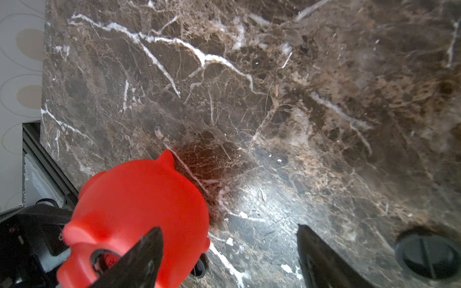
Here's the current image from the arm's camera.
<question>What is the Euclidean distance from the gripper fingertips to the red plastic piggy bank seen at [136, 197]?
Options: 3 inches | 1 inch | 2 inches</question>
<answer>3 inches</answer>
